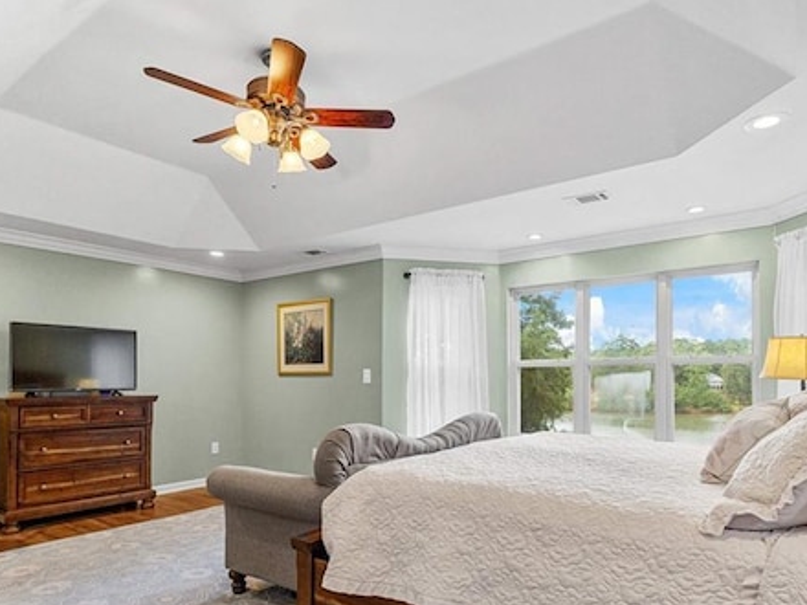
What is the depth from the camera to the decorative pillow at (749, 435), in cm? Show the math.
Edge pixels: (784, 399), (703, 481)
Actual span across the line of sight ≈ 41.0 cm
Span in the image = √((784 - 703)² + (481 - 399)²) = 115 px
Focal length ≈ 530 px
Distance = focal length × actual span / span in the image = 530 × 41.0 / 115 = 189.0 cm
